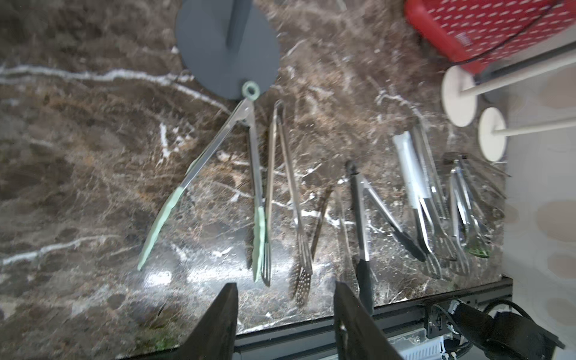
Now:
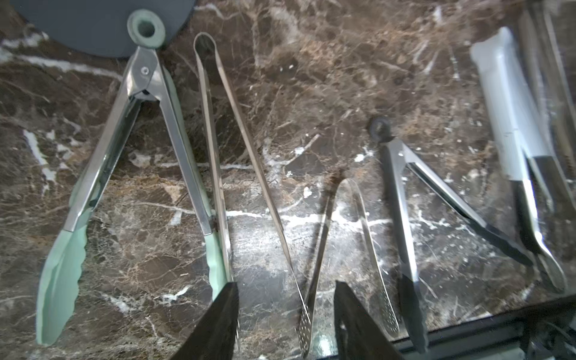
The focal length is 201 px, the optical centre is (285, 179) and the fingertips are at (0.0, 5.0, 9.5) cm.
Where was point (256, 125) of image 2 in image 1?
[290, 151]
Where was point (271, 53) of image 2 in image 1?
[303, 116]
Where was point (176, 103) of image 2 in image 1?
[255, 130]
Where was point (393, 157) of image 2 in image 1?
[358, 183]
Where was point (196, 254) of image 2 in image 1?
[241, 225]
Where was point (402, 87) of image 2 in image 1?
[362, 148]
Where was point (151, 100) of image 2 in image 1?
[245, 125]
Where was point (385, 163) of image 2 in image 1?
[353, 186]
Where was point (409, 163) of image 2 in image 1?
[366, 188]
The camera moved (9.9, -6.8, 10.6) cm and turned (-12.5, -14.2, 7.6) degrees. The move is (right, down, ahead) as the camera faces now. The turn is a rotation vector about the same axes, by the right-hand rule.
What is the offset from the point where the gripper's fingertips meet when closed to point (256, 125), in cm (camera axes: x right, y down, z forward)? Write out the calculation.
Same point in image 1: (290, 151)
Lens distortion: small
With the camera's turn undone = (290, 151) rotated by (12.5, 14.2, -7.6) degrees = (336, 98)
Disparity in x = 336 − 256 = 80 px
Pixels from centre = 336 − 285 = 51 px
Depth = (focal length × move right − pixels from centre × move ahead) / disparity = (201 × 9.9 − 51 × 10.6) / 80 = (1989.9 − 540.6) / 80 = 1449.3 / 80 = 18.1 cm
Right of the camera ≈ -2.7 cm
Down from the camera ≈ -4.6 cm
Offset = (right, down, depth) − fingertips = (-2.7, -4.6, 18.1) − (0.0, 5.0, 9.5) = (-2.7, -9.6, 8.6) cm
Between the fingers? no
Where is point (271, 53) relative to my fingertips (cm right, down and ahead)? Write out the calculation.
Same point in image 1: (303, 116)
Lens distortion: small
With the camera's turn undone = (303, 116) rotated by (12.5, 14.2, -7.6) degrees = (347, 52)
Disparity in x = 347 − 271 = 76 px
Pixels from centre = 347 − 285 = 62 px
Depth = (focal length × move right − pixels from centre × move ahead) / disparity = (201 × 9.9 − 62 × 10.6) / 76 = (1989.9 − 657.2) / 76 = 1332.7 / 76 = 17.5 cm
Right of the camera ≈ -1.2 cm
Down from the camera ≈ -10.3 cm
Offset = (right, down, depth) − fingertips = (-1.2, -10.3, 17.5) − (0.0, 5.0, 9.5) = (-1.2, -15.3, 8.0) cm
Between the fingers? no
